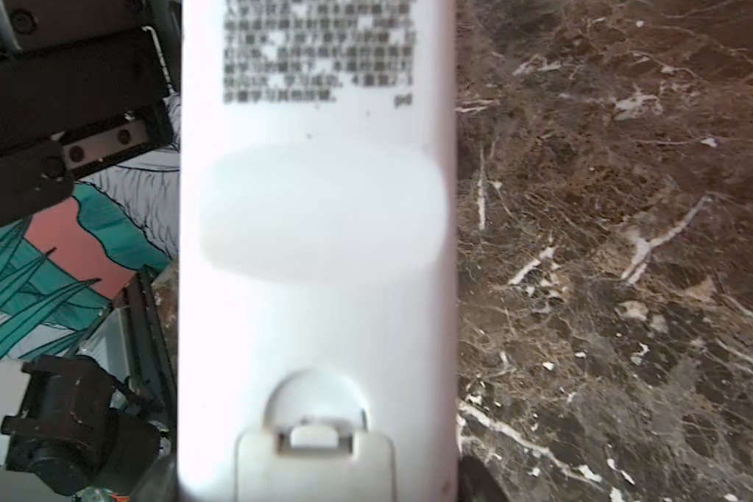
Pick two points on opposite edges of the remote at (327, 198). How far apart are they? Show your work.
Real span ≈ 4.5 cm
Edge pixels: (180, 198), (452, 199)
Apparent span = √((452 - 180)² + (199 - 198)²) = 272 px
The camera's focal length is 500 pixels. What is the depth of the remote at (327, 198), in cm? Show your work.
Depth = focal length × real span / apparent span = 500 × 4.5 / 272 = 8.3 cm
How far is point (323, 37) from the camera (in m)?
0.08
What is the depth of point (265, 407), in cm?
8.2
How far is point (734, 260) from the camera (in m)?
0.28
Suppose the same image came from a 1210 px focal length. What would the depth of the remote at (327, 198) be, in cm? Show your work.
Depth = focal length × real span / apparent span = 1210 × 4.5 / 272 = 20.0 cm
